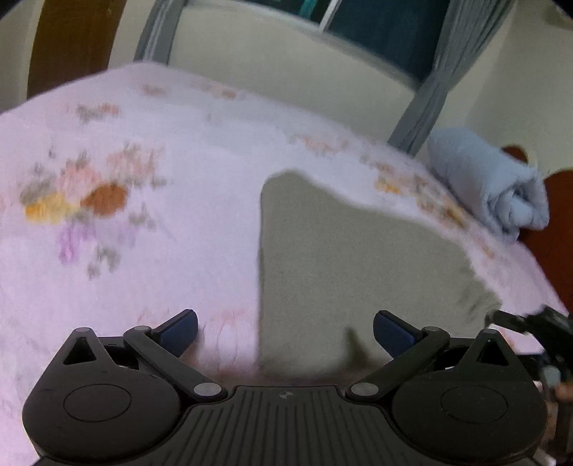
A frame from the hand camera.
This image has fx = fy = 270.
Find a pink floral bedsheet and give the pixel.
(150, 251)

